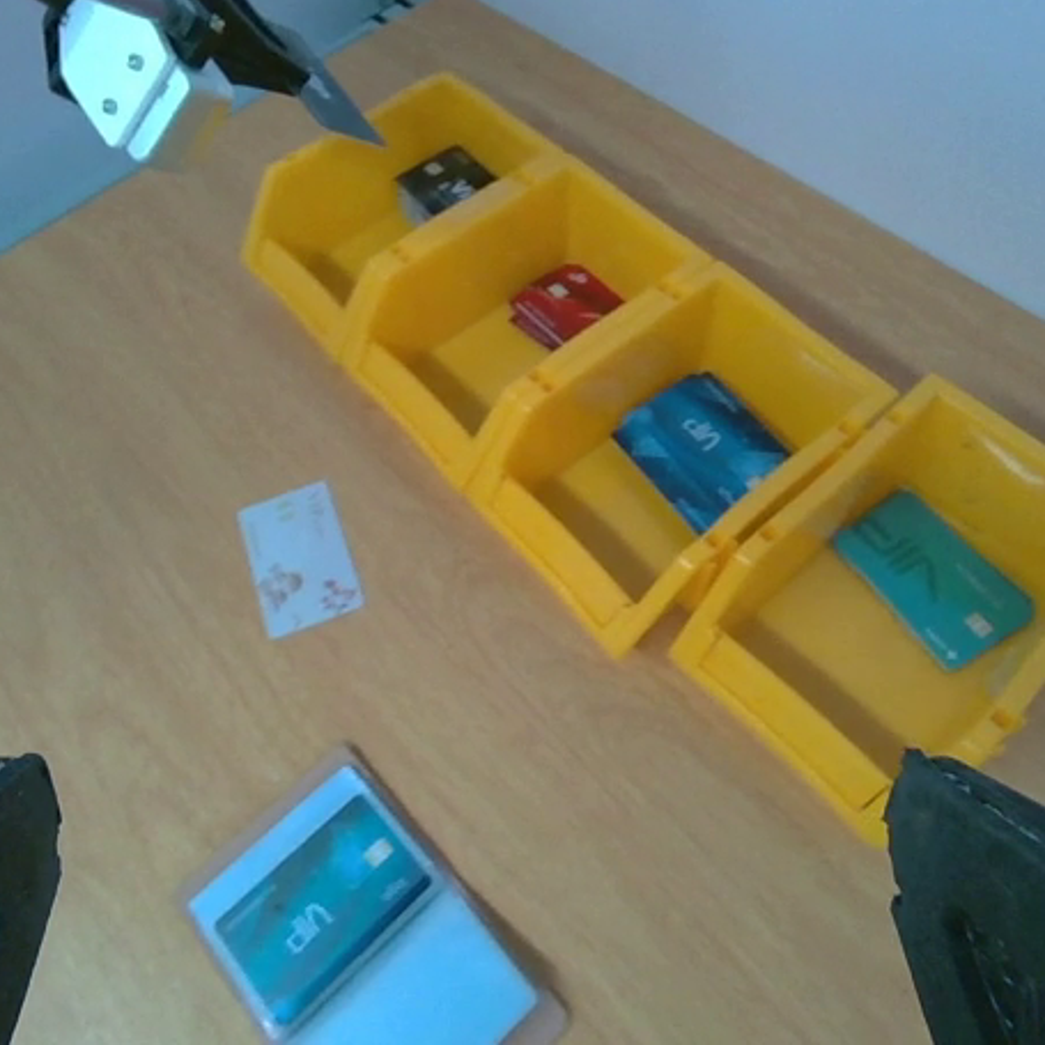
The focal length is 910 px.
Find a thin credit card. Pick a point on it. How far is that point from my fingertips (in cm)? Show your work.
Where the fingertips would meet: pixel (470, 807), depth ≈ 9.5 cm
Thin credit card: pixel (299, 931), depth ≈ 39.5 cm
Ahead = object depth - fingertip depth = 39.5 - 9.5 = 30.0 cm
Right of the fingertips ≈ -7.3 cm
Down from the fingertips ≈ 16.2 cm
Straight-line distance = sqrt(ahead^2 + right^2 + down^2) = sqrt(30.0^2 + (-7.3)^2 + 16.2^2) = 34.9 cm
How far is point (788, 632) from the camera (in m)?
0.45
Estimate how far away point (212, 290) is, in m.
0.62
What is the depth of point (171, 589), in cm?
50.2
